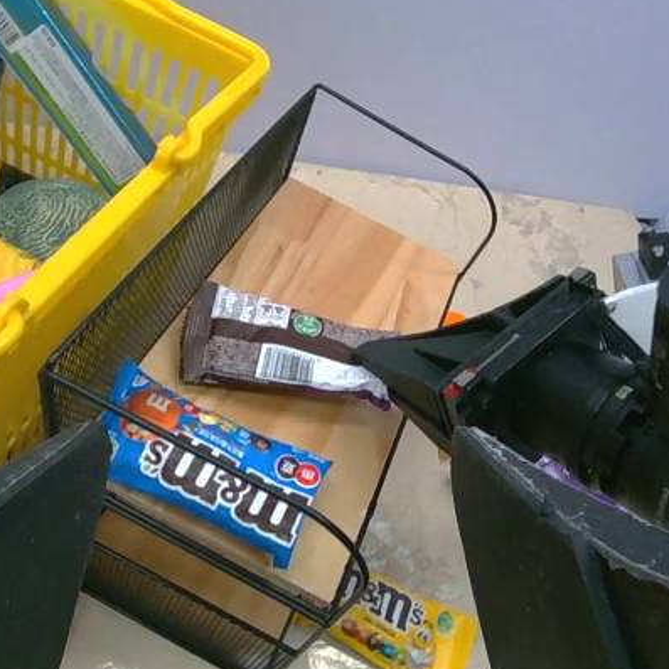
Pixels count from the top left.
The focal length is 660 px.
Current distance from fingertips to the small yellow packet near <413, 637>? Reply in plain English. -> Measured from the fingertips, the small yellow packet near <413, 637> is 0.395 m away.
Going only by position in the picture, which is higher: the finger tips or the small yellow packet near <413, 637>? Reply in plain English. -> In the picture, the finger tips appear higher than the small yellow packet near <413, 637>.
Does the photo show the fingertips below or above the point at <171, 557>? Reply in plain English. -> The fingertips appear above the point at <171, 557> in the photo.
